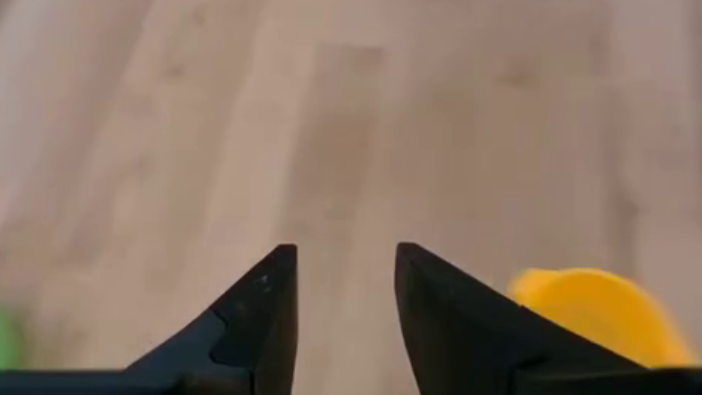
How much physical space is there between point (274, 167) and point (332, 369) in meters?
0.126

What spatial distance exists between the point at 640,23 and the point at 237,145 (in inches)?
10.71

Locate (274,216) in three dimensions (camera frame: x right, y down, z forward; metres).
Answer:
(-0.047, 0.011, 0.297)

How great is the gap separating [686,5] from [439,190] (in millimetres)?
207

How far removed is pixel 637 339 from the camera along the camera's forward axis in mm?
242

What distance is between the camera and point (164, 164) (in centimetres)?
31.5

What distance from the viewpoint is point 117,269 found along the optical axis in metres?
0.290

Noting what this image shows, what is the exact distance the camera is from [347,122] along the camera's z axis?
31.8 centimetres

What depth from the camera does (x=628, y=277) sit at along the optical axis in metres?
0.273

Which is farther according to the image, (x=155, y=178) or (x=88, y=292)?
(x=155, y=178)

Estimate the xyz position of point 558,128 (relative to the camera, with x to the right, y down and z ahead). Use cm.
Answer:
(12.3, -4.2, 30.8)

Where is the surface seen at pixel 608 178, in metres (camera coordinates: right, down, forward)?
(0.145, -0.011, 0.294)

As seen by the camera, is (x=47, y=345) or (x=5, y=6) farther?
(x=5, y=6)

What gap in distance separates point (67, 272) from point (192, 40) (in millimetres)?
185

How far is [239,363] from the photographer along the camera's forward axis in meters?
0.057

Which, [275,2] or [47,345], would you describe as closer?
[47,345]

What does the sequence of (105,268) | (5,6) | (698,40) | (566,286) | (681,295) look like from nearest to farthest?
(566,286) → (681,295) → (105,268) → (698,40) → (5,6)

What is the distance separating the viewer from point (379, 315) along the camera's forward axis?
0.272m

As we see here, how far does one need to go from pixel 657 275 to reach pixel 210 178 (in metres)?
0.257

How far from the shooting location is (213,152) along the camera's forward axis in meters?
0.316

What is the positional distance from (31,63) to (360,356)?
32.9 centimetres

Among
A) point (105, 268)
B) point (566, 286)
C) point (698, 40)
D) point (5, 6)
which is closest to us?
point (566, 286)

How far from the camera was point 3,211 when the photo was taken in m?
0.309
